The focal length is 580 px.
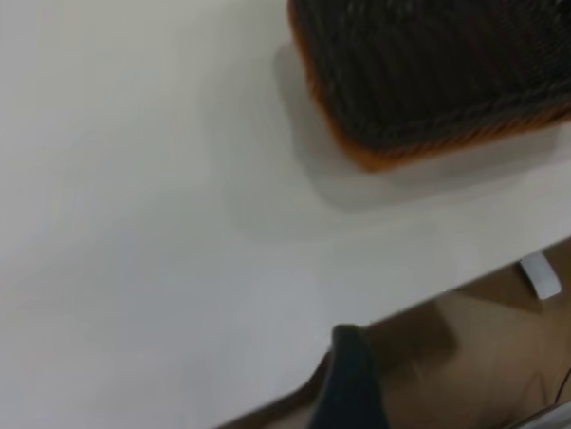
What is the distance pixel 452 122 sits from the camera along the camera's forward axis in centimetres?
45.0

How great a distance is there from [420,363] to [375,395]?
1.298 metres

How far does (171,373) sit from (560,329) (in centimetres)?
117.1

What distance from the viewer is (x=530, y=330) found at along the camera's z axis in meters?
1.371

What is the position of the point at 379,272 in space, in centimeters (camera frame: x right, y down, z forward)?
(8.4, 5.2, 51.5)

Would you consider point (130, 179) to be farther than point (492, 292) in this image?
No

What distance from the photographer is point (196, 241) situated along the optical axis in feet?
1.719

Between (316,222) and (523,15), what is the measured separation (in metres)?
0.292

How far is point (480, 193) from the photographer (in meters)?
0.555

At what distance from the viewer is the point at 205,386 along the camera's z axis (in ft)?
1.557

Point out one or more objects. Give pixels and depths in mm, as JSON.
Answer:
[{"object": "black basket", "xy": [440, 64], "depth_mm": 546}]

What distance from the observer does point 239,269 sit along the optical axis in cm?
51.5

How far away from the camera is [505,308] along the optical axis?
1.383 metres

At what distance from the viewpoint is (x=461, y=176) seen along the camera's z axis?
561 mm

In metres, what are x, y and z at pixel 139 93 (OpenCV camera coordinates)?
(-0.144, -0.120, 0.581)

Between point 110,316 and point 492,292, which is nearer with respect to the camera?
point 110,316

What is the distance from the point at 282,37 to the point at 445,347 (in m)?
0.953
